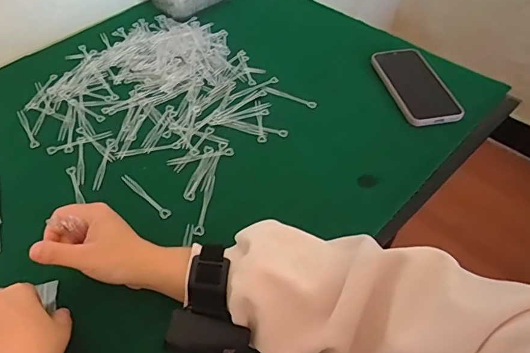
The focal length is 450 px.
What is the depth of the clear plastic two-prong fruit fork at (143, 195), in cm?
54.1
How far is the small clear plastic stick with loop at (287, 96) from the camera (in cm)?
65.9
